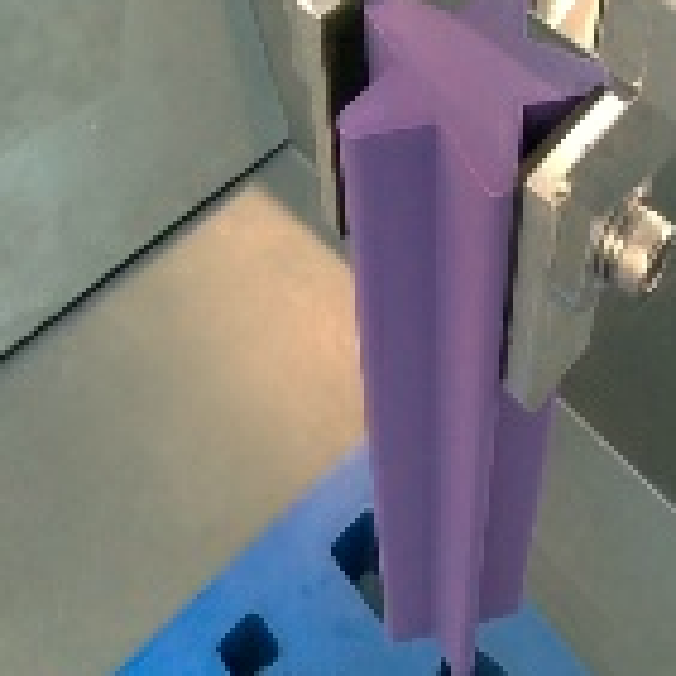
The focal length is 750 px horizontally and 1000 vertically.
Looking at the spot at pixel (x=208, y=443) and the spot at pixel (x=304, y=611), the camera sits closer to the spot at pixel (x=304, y=611).
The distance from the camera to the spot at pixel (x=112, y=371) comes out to 49.9 cm.
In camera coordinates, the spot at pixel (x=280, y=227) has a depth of 56.4 cm.
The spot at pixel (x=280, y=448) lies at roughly 46.4 cm from the camera.
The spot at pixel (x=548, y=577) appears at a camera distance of 41.1 cm.
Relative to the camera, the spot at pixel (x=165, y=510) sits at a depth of 44.4 cm.
